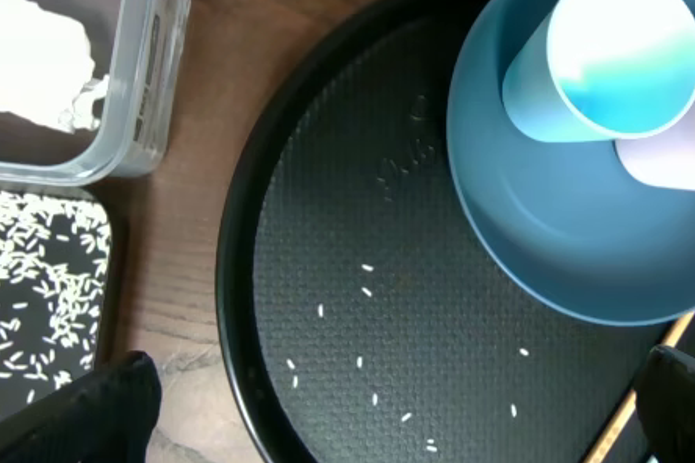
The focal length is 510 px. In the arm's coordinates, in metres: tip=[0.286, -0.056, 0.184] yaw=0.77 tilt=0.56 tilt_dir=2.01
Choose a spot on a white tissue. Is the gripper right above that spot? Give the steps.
White tissue: at (18, 63)
Spot straight below the gripper: (328, 279)
Error right in the image ≈ -0.148 m
Error up in the image ≈ 0.103 m
Image right, in the arm's axes = (cos(yaw), sin(yaw)) = (cos(0.77), sin(0.77)) = (0.718, 0.696)
Image up, in the arm's axes = (-sin(yaw), cos(yaw)) = (-0.696, 0.718)
Move = error right · image right + error up · image up = -0.148 · (0.718, 0.696) + 0.103 · (-0.696, 0.718) = (-0.178, -0.029) m
Goal = tip + move = (0.286, -0.056) + (-0.178, -0.029) = (0.108, -0.085) m
Length of the move = √((-0.178)² + (-0.029)²) = 0.180 m
Lined up (within 0.02 m)? 0.180 ≥ 0.02, so no
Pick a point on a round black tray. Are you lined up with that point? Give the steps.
Round black tray: at (342, 202)
Spot straight below the gripper: (328, 279)
Error right in the image ≈ 0.006 m
Error up in the image ≈ 0.043 m
Image right, in the arm's axes = (cos(yaw), sin(yaw)) = (cos(0.77), sin(0.77)) = (0.718, 0.696)
Image up, in the arm's axes = (-sin(yaw), cos(yaw)) = (-0.696, 0.718)
Move = error right · image right + error up · image up = 0.006 · (0.718, 0.696) + 0.043 · (-0.696, 0.718) = (-0.026, 0.035) m
Goal = tip + move = (0.286, -0.056) + (-0.026, 0.035) = (0.260, -0.021) m
Length of the move = √((-0.026)² + 0.035²) = 0.044 m
Lined up (within 0.02 m)? 0.044 ≥ 0.02, so no
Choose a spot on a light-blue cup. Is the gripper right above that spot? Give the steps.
Light-blue cup: at (603, 78)
Spot straight below the gripper: (328, 279)
Error right in the image ≈ 0.136 m
Error up in the image ≈ 0.107 m
Image right, in the arm's axes = (cos(yaw), sin(yaw)) = (cos(0.77), sin(0.77)) = (0.718, 0.696)
Image up, in the arm's axes = (-sin(yaw), cos(yaw)) = (-0.696, 0.718)
Move = error right · image right + error up · image up = 0.136 · (0.718, 0.696) + 0.107 · (-0.696, 0.718) = (0.023, 0.171) m
Goal = tip + move = (0.286, -0.056) + (0.023, 0.171) = (0.309, 0.115) m
Length of the move = √(0.023² + 0.171²) = 0.173 m
Lined up (within 0.02 m)? 0.173 ≥ 0.02, so no
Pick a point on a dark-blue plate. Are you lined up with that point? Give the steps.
Dark-blue plate: at (620, 249)
Spot straight below the gripper: (328, 279)
Error right in the image ≈ 0.172 m
Error up in the image ≈ 0.017 m
Image right, in the arm's axes = (cos(yaw), sin(yaw)) = (cos(0.77), sin(0.77)) = (0.718, 0.696)
Image up, in the arm's axes = (-sin(yaw), cos(yaw)) = (-0.696, 0.718)
Move = error right · image right + error up · image up = 0.172 · (0.718, 0.696) + 0.017 · (-0.696, 0.718) = (0.112, 0.132) m
Goal = tip + move = (0.286, -0.056) + (0.112, 0.132) = (0.398, 0.076) m
Length of the move = √(0.112² + 0.132²) = 0.173 m
Lined up (within 0.02 m)? 0.173 ≥ 0.02, so no
